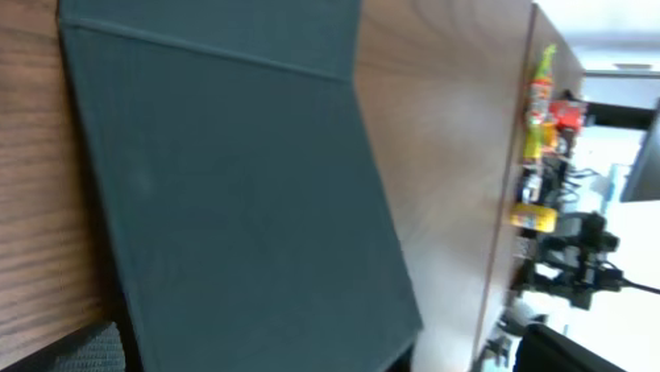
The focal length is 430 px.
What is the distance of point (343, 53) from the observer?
0.299m

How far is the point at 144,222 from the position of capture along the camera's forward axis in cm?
15.0

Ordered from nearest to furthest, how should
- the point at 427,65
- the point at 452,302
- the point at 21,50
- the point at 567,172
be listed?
the point at 21,50 < the point at 427,65 < the point at 452,302 < the point at 567,172

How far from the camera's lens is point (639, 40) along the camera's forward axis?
4.152ft

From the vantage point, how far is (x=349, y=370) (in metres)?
0.216

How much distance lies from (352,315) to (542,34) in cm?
96.2

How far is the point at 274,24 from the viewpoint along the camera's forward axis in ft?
0.773

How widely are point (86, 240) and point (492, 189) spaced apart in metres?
0.772

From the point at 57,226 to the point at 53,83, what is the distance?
52 millimetres

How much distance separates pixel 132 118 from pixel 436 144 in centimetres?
39.8

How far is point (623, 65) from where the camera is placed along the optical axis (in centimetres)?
195.8

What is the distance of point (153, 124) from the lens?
16.6cm

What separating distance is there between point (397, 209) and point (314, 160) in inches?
8.25

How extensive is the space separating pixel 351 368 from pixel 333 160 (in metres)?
0.119

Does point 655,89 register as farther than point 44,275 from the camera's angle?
Yes

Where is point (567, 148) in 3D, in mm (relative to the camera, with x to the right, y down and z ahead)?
(600, -95, 1100)

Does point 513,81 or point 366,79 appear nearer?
point 366,79

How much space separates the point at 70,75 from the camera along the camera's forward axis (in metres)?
0.149

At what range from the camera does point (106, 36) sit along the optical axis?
0.157 meters

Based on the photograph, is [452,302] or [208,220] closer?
[208,220]

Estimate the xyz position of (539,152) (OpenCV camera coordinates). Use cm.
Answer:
(50.8, -8.1, 105.4)

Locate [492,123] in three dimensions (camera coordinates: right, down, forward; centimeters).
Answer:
(26.8, -10.3, 71.9)

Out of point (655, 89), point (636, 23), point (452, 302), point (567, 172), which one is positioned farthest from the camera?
point (655, 89)
